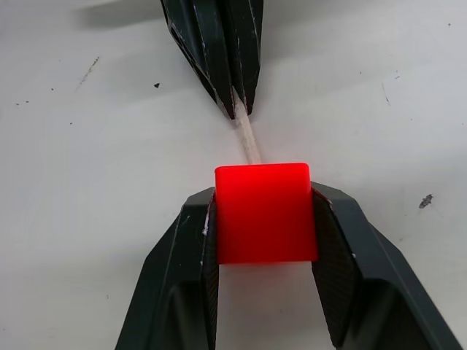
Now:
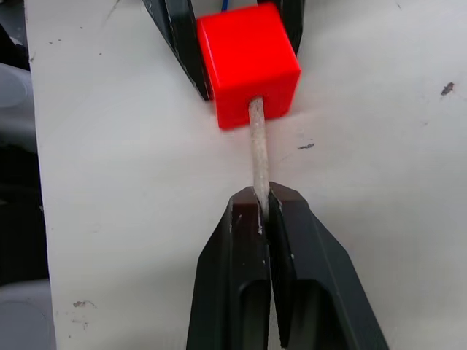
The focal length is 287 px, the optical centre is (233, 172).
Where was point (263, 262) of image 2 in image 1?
on the gripper
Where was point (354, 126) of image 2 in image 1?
hidden
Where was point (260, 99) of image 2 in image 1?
moved
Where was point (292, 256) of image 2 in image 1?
on the gripper
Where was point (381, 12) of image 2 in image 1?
[382, 107]
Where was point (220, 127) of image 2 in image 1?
moved
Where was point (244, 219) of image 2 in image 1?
on the gripper
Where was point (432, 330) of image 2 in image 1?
out of view
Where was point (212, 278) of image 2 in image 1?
on the gripper
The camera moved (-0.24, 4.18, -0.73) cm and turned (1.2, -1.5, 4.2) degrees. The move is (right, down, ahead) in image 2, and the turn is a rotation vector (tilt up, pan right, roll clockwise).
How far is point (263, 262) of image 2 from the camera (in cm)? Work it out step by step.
Match in image 1: it moves with the camera, so can't triangulate
Estimated depth: about 6.1 cm
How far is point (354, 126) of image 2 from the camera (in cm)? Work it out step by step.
Match in image 1: hidden, so can't triangulate
Estimated depth: about 11.2 cm
